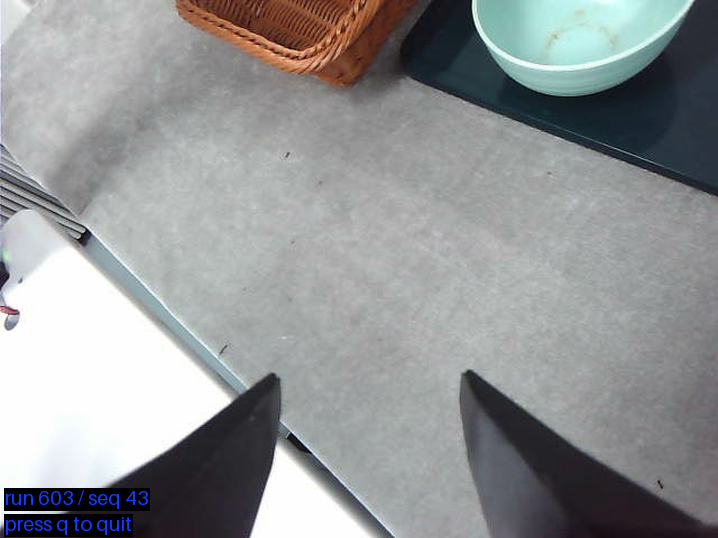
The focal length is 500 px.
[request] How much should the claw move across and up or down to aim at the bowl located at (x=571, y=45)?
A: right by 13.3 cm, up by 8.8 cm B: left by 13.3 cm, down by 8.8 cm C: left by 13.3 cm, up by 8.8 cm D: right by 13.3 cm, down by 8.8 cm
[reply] A
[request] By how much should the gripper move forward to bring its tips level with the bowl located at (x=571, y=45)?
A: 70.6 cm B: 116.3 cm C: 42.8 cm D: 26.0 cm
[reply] D
